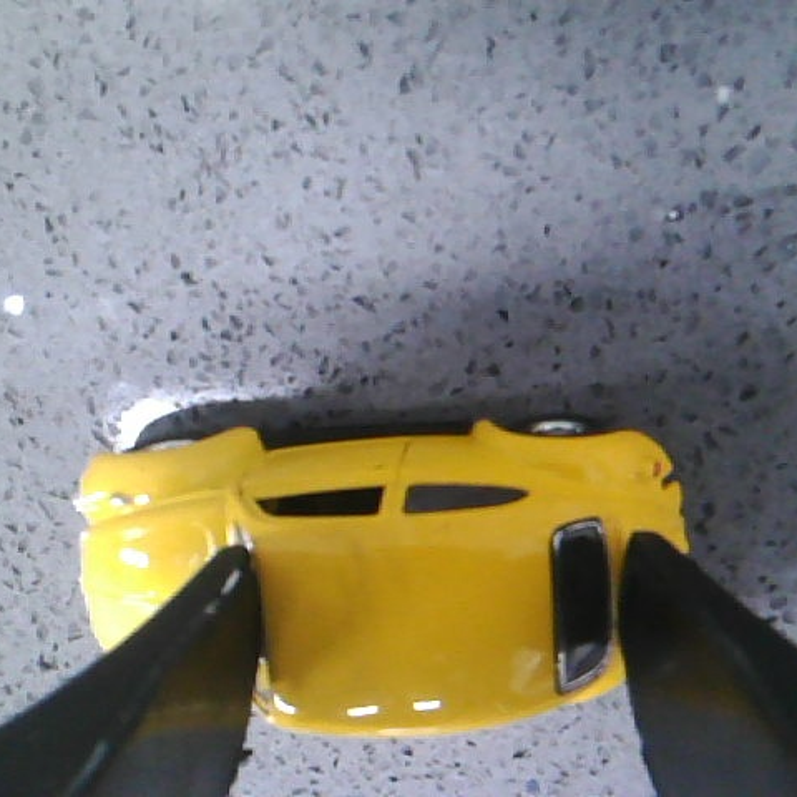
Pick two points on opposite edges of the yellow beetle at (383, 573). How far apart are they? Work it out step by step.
Physical size ≈ 4.7 cm
Opposite edges: (380, 436), (388, 734)
Size in pixels = √((388 − 380)² + (734 − 436)²) = 298 px
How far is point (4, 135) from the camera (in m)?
0.146
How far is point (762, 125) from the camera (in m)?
0.137
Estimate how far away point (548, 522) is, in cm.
12.0
